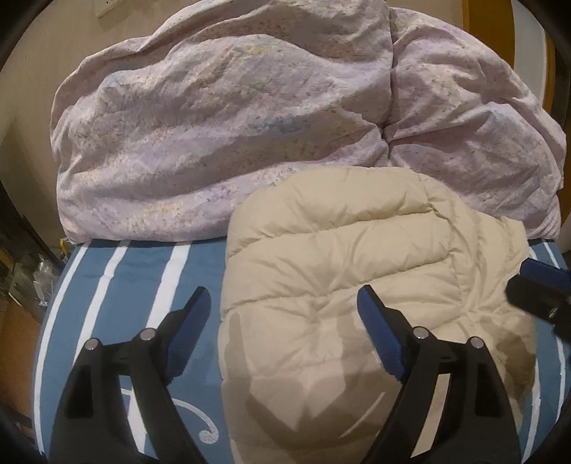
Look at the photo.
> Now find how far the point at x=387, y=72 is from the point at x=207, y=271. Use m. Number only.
0.341
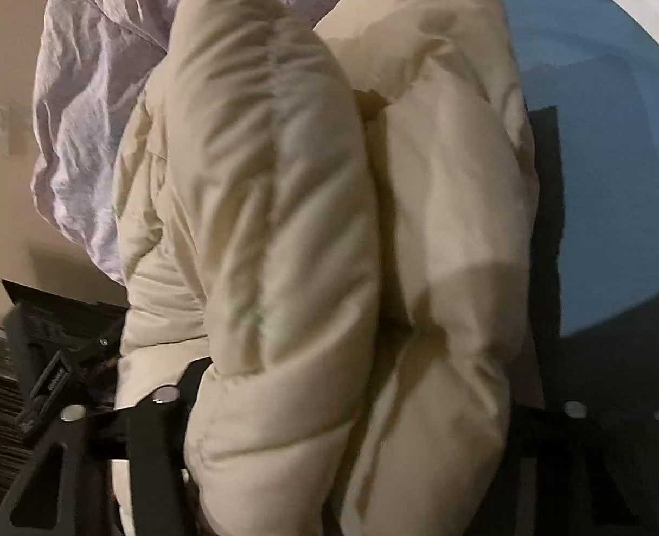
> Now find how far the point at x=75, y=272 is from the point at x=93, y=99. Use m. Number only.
0.877
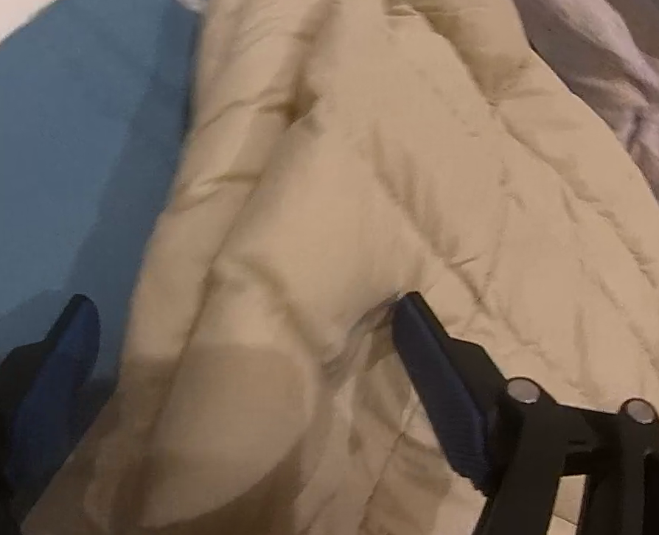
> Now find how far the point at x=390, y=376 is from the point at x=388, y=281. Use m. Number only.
0.029
